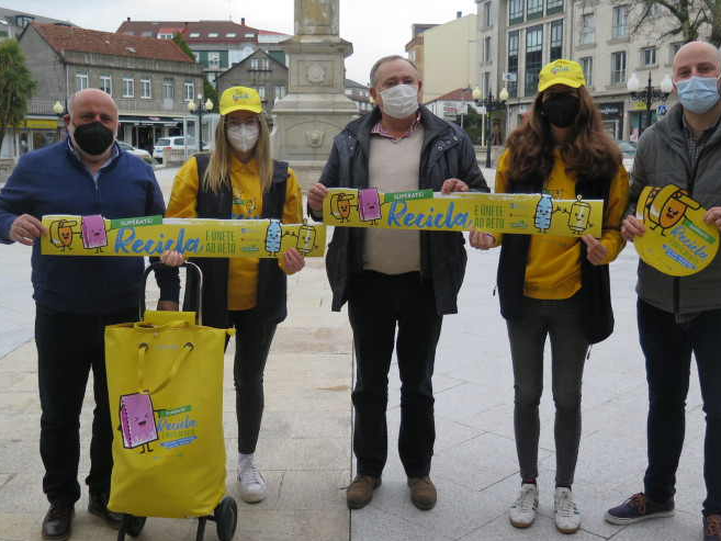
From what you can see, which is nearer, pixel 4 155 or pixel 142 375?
pixel 142 375

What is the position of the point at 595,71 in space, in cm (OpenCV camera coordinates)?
(1558, -1318, 4905)

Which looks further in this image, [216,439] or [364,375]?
[364,375]

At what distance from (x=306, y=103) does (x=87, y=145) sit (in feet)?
46.9

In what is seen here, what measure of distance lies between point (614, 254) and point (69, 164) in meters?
2.35

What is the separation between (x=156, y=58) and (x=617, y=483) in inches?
2331

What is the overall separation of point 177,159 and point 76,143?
43344mm

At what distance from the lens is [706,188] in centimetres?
301

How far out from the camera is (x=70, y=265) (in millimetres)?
3179

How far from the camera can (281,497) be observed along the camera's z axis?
368 cm

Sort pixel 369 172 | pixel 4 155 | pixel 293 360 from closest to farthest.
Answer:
pixel 369 172, pixel 293 360, pixel 4 155

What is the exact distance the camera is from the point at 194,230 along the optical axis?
3.14 m

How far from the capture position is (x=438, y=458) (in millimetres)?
4148

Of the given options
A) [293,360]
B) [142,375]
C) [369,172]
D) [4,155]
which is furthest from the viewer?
[4,155]

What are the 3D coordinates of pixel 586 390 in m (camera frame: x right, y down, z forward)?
(1.57, 0.83, 5.21)

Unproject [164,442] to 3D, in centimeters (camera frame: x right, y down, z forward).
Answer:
(-76, 66, 291)

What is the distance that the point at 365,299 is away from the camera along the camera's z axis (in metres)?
3.49

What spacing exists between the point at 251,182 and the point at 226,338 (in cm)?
84

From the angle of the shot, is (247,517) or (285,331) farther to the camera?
(285,331)

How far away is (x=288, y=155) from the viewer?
17392 mm

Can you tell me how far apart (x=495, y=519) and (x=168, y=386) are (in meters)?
1.62

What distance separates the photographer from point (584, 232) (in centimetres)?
314

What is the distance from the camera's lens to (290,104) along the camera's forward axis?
17137 millimetres
